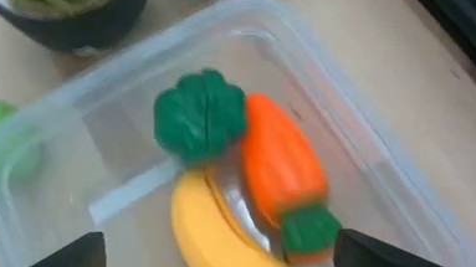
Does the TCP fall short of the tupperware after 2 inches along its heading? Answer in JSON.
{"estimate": true}

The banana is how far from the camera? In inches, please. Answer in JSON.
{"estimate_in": 7.6}

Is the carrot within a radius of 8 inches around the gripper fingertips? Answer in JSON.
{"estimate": true}

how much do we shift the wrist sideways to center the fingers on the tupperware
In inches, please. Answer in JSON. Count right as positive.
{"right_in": 3.9}

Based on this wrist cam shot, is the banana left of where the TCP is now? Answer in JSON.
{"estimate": false}

